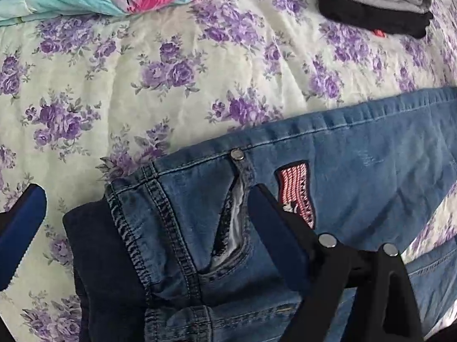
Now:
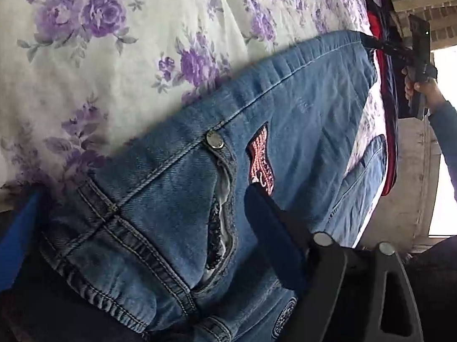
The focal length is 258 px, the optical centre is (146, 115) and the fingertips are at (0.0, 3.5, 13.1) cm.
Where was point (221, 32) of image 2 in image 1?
[277, 89]
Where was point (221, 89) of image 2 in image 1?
[258, 126]
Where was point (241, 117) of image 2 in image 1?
[269, 146]
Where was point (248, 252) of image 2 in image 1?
[266, 272]
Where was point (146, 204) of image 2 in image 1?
[176, 180]
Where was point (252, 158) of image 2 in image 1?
[281, 184]
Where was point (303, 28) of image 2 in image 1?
[380, 87]
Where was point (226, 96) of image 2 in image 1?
[259, 130]
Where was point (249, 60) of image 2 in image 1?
[305, 113]
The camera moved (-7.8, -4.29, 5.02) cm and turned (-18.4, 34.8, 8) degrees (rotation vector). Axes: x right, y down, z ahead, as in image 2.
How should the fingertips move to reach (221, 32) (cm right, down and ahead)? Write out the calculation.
Match in image 1: (277, 89)
Lens distortion: too large to triangulate
Depth ≈ 16.1 cm
Right of the camera ≈ 5.0 cm
Down from the camera ≈ -5.6 cm
From the fingertips = (right, down, depth) − fingertips = (5.0, -5.6, 16.1) − (0.0, 3.5, 13.1) = (5.0, -9.1, 3.0) cm
Between the fingers? no
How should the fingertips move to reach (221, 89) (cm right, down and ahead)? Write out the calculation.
Match in image 1: (258, 126)
Lens distortion: small
Without the rotation = (258, 126) rotated by (18.4, -34.8, -8) degrees = (89, 36)
Disparity in x = 89 − 221 = -132 px
Pixels from centre = 89 − 146 = -57 px
Depth = (focal length × move right − pixels from centre × move ahead) ÷ disparity = (258 × (-7.8) − (-57) × 5.02) ÷ (-132) = (-2012.4 − (-286.14)) ÷ (-132) = -1726.26 ÷ (-132) = 13.1 cm
Right of the camera ≈ 3.9 cm
Down from the camera ≈ -1.4 cm
From the fingertips = (right, down, depth) − fingertips = (3.9, -1.4, 13.1) − (0.0, 3.5, 13.1) = (3.9, -4.9, 0.0) cm
Between the fingers? no
